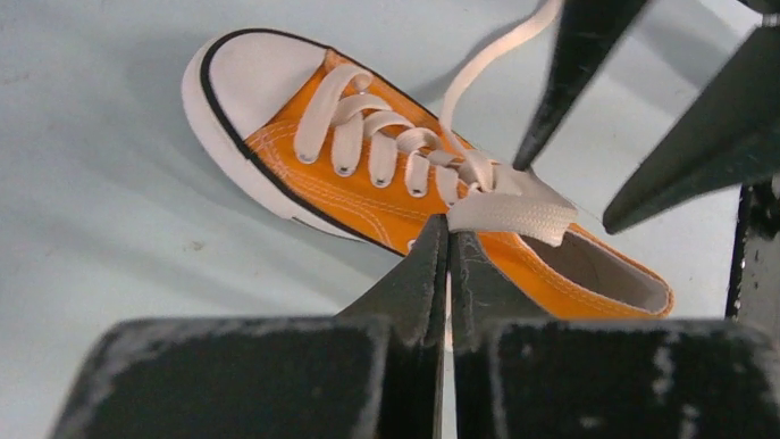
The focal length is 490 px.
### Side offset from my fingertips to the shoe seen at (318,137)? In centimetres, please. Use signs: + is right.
-5.6

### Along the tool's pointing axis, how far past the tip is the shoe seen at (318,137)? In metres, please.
0.061

